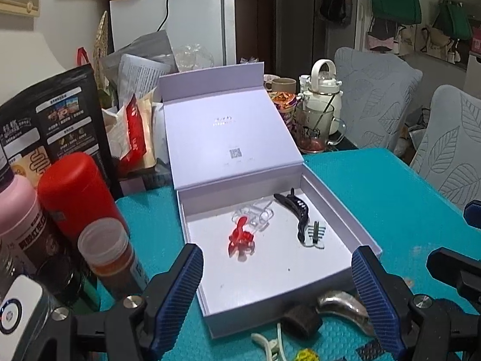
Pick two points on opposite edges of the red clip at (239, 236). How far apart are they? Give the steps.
Real span: about 4.9 cm
Edges: (238, 219), (241, 252)
Apparent span = sqrt((241 - 238)^2 + (252 - 219)^2) = 33 px
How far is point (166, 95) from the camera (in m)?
0.49
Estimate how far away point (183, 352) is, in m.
0.24
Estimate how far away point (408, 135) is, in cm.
182.5
